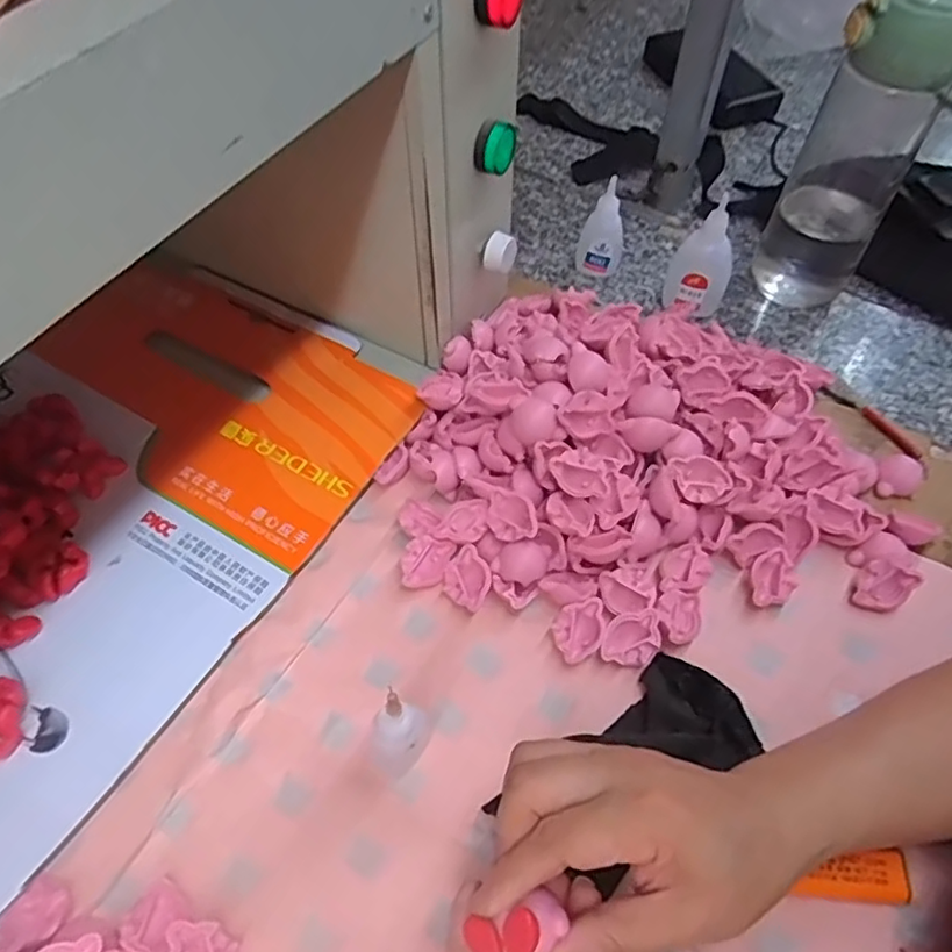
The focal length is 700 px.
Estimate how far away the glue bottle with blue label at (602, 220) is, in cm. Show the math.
Edges: (617, 177), (588, 276)
True span ≈ 8.2 cm
Apparent span = √((617 − 588)² + (276 − 177)²) = 103 px
Depth = focal length × true span / apparent span = 700 × 8.2 / 103 = 55.7 cm
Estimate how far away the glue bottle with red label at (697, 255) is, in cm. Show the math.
Edges: (727, 192), (689, 309)
True span ≈ 9.1 cm
Apparent span = √((727 − 689)² + (309 − 192)²) = 123 px
Depth = focal length × true span / apparent span = 700 × 9.1 / 123 = 51.8 cm
